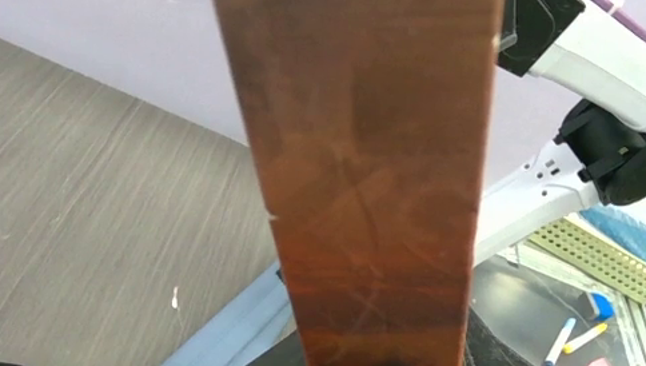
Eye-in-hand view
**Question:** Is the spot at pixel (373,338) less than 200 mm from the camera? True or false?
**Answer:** true

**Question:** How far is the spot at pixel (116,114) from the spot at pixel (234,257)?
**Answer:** approx. 255 mm

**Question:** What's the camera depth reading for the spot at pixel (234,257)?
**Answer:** approx. 693 mm

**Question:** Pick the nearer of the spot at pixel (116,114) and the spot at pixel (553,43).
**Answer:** the spot at pixel (553,43)

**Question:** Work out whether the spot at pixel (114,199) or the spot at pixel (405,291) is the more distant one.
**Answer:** the spot at pixel (114,199)

